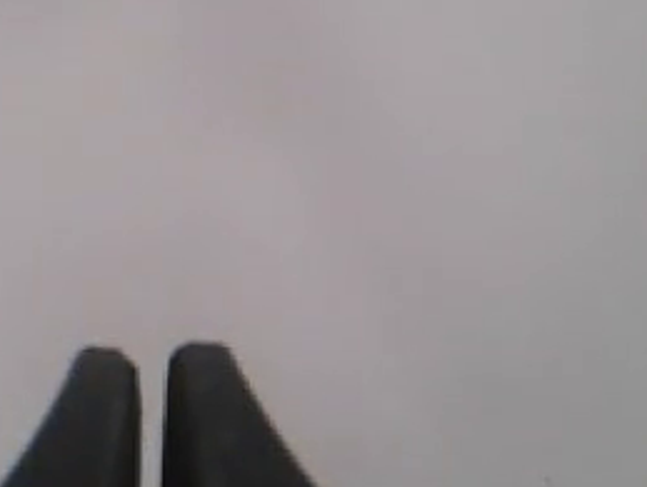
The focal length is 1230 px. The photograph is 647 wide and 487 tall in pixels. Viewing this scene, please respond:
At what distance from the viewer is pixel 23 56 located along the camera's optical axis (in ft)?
2.162

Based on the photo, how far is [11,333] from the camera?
69.0 centimetres

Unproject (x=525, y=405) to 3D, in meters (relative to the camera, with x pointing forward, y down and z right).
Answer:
(0.679, 0.083, 0.103)

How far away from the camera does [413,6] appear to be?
641mm

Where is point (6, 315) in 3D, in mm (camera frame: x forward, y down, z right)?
(687, 42, -178)

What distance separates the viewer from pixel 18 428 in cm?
69.9

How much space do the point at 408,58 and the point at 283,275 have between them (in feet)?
0.442

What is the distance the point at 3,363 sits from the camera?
69.3 cm

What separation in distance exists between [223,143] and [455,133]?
122mm

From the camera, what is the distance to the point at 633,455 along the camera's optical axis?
680mm

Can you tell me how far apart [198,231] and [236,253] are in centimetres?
2.4

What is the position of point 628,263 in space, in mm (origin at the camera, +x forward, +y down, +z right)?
(661, 8, 153)

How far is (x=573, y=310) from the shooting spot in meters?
0.667

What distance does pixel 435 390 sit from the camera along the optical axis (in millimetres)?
681

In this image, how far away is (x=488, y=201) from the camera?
659 millimetres

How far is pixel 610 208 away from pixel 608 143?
0.033 m

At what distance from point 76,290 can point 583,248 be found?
0.889 ft

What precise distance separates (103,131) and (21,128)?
1.86 inches
